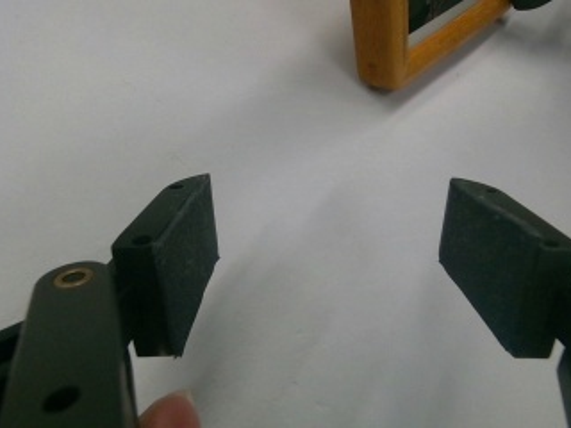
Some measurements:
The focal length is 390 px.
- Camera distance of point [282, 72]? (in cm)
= 18.0
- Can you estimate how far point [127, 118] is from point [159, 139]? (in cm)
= 1.7
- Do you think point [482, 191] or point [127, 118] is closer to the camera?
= point [482, 191]
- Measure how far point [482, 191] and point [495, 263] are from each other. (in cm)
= 1.9
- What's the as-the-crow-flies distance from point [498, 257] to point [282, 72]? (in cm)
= 13.3
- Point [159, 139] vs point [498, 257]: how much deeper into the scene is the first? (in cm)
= 7.3
